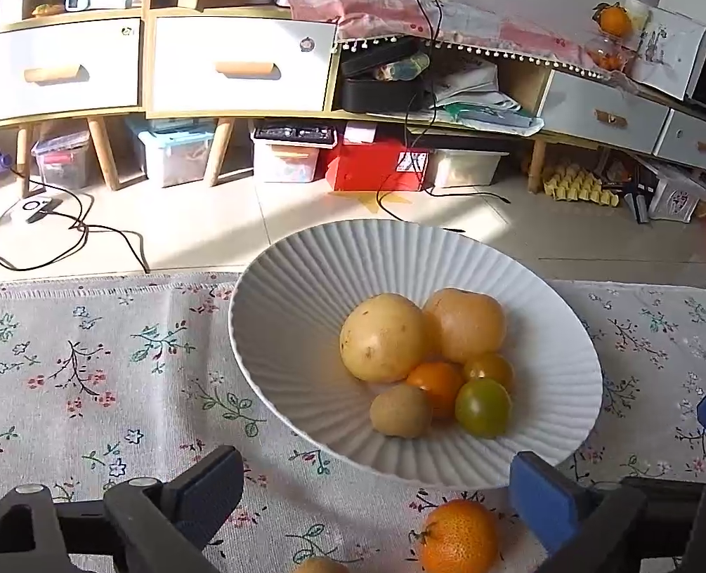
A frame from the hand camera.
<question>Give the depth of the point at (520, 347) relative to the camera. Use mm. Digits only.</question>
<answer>308</answer>
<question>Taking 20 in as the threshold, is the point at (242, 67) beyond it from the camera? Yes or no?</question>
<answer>yes</answer>
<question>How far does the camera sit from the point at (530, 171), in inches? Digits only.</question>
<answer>54.5</answer>
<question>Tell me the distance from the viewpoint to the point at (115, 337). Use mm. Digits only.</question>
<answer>281</answer>
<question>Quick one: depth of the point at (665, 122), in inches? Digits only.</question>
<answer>51.3</answer>
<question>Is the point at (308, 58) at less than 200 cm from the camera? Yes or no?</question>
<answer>yes</answer>
